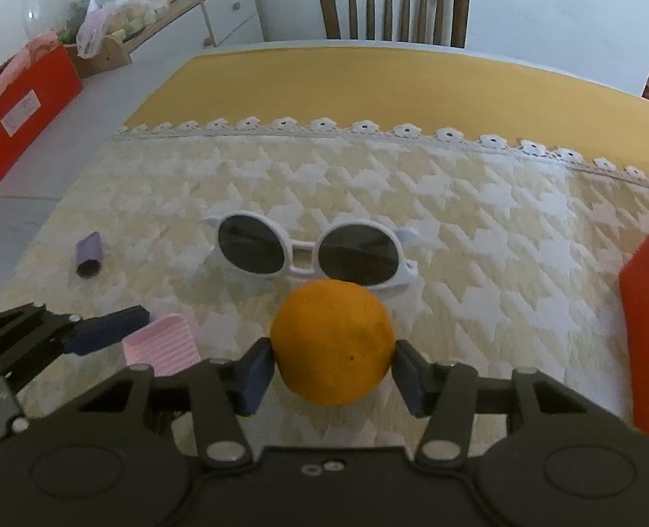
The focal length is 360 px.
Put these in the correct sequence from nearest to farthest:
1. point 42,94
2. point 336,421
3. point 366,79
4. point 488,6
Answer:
point 336,421, point 366,79, point 42,94, point 488,6

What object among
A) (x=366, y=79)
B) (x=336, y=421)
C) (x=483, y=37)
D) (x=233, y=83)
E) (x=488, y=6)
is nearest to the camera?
(x=336, y=421)

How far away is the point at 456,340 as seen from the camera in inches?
6.97

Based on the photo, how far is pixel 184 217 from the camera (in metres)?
0.253

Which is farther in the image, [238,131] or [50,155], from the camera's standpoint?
[50,155]

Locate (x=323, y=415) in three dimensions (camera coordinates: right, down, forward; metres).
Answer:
(-0.001, 0.073, 0.165)

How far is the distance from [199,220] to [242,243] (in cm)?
6.4

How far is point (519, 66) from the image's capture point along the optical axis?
12.78 inches

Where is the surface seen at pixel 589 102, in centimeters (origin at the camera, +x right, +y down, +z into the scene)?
(27.8, -17.0, 28.1)

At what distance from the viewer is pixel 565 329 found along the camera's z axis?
0.169 metres

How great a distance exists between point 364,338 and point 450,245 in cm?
11.3

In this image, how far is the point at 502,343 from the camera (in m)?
0.171

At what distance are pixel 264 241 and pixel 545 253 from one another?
16.9 centimetres

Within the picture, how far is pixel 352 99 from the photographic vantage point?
0.310 meters

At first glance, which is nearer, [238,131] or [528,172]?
[528,172]

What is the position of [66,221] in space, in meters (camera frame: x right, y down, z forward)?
(-0.242, -0.038, 0.278)

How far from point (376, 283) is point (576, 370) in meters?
0.122

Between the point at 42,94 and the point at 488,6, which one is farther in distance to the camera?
the point at 488,6

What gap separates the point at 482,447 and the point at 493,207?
15.1 centimetres

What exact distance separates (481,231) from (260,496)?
0.205 meters

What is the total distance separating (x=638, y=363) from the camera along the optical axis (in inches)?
5.51

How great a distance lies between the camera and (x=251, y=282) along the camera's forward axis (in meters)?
0.214

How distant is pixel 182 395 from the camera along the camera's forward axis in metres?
0.084
